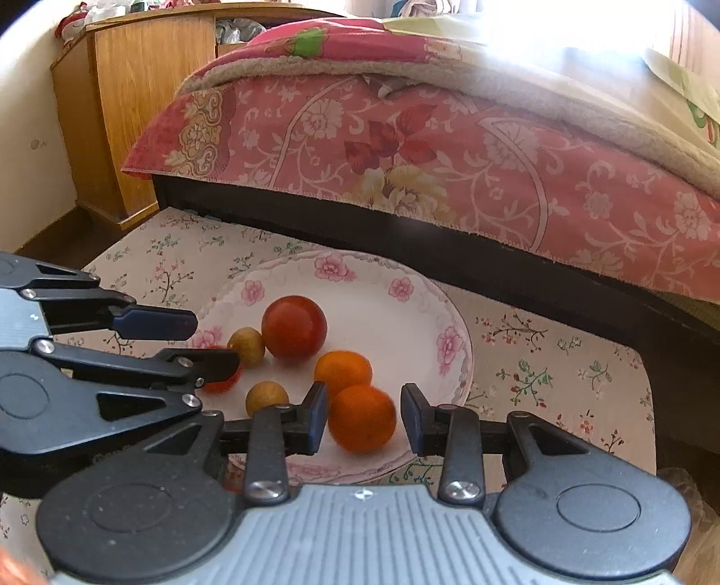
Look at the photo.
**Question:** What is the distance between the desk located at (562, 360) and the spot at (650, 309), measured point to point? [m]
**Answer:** approx 0.098 metres

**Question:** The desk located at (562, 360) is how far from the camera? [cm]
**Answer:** It's about 22.2 centimetres away.

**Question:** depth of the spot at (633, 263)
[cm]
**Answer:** About 19.2 centimetres.

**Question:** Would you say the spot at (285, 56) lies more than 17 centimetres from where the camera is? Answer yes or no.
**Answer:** yes

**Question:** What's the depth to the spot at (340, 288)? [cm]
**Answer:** Its depth is about 25.9 centimetres.

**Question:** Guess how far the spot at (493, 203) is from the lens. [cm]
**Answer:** Depth: 23.1 centimetres.

